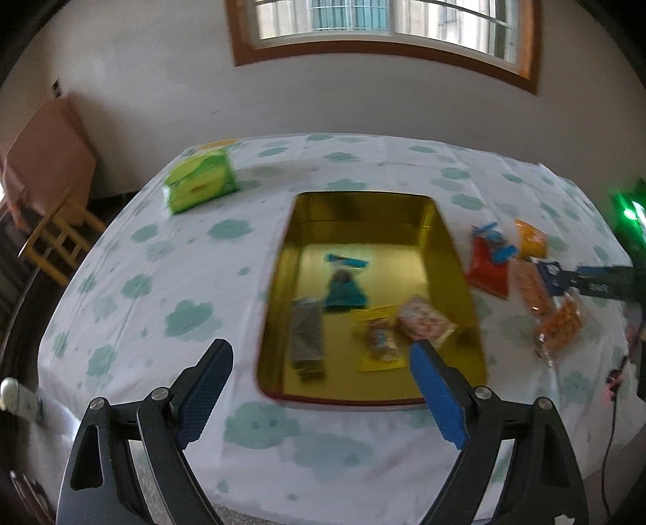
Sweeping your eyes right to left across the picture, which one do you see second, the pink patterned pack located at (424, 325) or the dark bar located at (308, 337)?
the dark bar
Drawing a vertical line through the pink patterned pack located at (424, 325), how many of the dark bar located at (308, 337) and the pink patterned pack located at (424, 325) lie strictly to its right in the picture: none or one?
none
